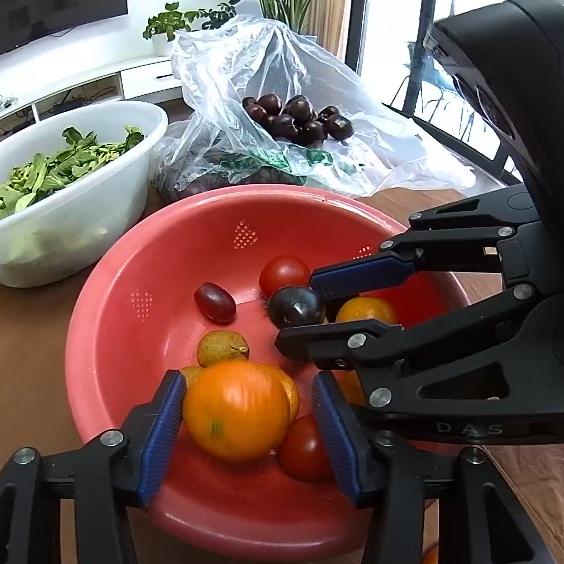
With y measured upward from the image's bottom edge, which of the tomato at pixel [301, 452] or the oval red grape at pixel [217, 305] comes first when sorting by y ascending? The tomato
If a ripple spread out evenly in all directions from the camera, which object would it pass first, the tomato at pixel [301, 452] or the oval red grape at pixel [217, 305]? The tomato
